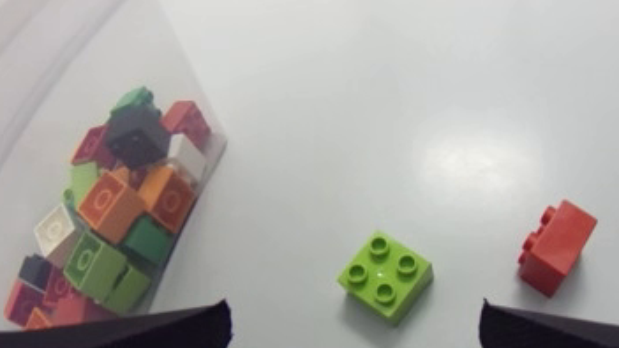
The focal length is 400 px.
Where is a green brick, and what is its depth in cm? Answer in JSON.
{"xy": [388, 276], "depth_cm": 17.6}
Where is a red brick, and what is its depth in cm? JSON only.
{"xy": [558, 248], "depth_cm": 15.0}
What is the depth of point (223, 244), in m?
0.231
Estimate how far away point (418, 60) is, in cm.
26.8
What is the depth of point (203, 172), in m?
0.254
